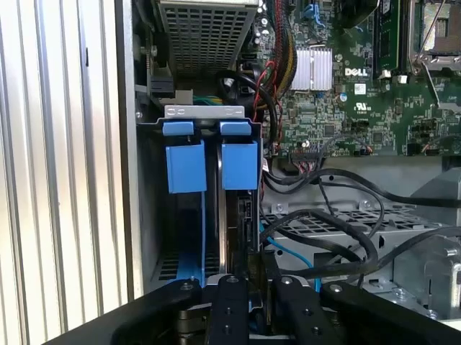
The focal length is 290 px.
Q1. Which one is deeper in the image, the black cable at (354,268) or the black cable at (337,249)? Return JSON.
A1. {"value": "black cable at (337,249)"}

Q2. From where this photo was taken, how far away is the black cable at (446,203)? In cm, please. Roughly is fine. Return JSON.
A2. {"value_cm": 25}

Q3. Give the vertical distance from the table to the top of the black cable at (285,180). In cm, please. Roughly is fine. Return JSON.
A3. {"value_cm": 2}

